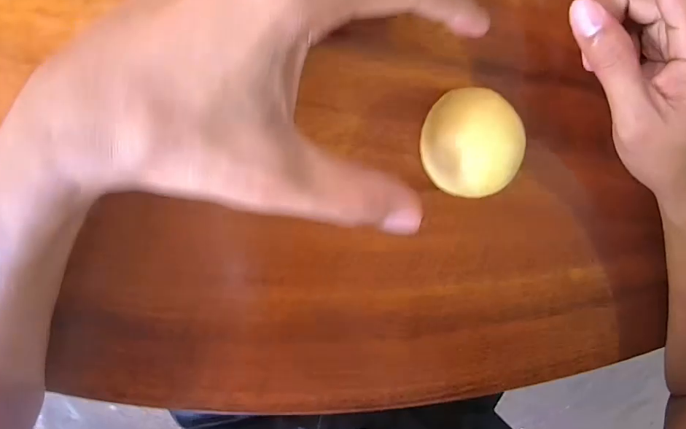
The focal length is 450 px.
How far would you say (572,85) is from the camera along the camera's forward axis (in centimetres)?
21.6

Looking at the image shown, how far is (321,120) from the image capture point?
185 mm

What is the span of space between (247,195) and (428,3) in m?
0.08

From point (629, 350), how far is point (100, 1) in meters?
0.39

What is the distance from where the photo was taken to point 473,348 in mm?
234

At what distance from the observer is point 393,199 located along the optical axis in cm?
15.0

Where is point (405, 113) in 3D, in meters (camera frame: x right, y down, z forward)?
(0.027, -0.043, 0.190)

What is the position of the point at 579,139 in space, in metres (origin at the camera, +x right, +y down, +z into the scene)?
(0.133, -0.039, 0.225)

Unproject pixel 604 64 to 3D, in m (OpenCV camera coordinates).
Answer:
(0.115, -0.062, 0.164)

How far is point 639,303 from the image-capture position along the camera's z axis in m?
0.27

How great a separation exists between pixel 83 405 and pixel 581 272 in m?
1.20

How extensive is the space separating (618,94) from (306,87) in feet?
0.45

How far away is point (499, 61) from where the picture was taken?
0.20m

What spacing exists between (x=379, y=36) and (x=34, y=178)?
0.476 ft

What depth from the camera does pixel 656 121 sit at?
158 mm

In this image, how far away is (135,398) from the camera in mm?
201

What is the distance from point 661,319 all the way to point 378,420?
271 mm

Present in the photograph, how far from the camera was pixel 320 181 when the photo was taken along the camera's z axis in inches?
5.37
